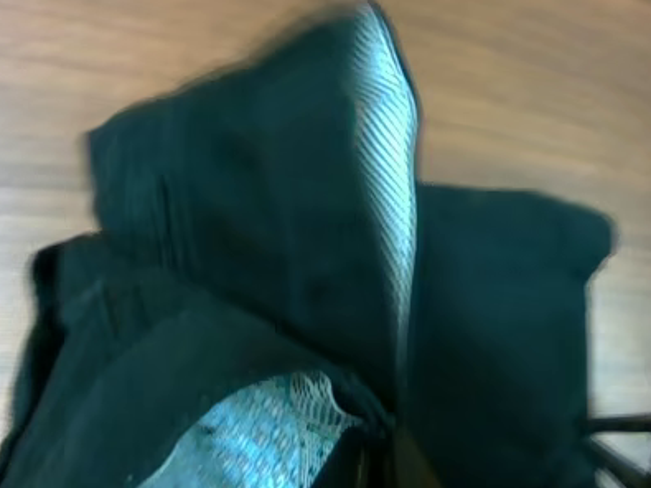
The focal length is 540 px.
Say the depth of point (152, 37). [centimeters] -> 31.8 cm.
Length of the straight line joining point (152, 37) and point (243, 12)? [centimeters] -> 5.7 cm.
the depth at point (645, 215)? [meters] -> 0.423 m.
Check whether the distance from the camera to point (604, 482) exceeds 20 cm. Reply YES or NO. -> YES.
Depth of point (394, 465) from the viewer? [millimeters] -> 74 mm.
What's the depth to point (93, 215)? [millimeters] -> 294 mm.
